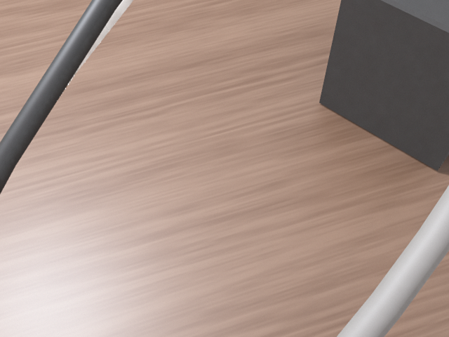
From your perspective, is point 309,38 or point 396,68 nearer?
point 396,68

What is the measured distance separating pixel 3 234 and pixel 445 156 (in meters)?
0.30

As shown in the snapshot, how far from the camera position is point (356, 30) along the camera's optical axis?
36.0 centimetres

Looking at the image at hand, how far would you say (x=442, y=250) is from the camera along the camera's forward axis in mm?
183

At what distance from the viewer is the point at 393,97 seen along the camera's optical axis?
38.0 centimetres

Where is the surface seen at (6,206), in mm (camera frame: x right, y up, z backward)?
(-151, -26, -389)

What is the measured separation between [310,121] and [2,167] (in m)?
0.36

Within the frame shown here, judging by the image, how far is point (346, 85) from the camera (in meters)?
0.40

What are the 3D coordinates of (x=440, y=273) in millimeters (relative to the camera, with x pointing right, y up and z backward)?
(139, -67, -361)

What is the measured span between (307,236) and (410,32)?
0.472ft

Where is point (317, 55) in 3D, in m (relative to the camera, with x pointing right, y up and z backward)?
(0.077, 0.094, -0.465)

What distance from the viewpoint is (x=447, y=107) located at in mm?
355

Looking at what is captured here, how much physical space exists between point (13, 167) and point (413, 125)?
0.34 m

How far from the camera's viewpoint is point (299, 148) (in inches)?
16.32

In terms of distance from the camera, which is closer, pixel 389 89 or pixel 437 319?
pixel 437 319

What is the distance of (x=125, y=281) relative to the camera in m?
0.36

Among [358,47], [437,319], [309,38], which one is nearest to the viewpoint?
[437,319]

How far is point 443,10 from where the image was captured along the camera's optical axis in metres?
0.32

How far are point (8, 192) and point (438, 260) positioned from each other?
1.007ft

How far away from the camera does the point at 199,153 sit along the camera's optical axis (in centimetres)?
41.3

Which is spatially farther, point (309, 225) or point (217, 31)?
point (217, 31)

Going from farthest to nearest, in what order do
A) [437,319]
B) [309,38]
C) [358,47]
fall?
1. [309,38]
2. [358,47]
3. [437,319]

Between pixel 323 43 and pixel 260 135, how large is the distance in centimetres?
11.1
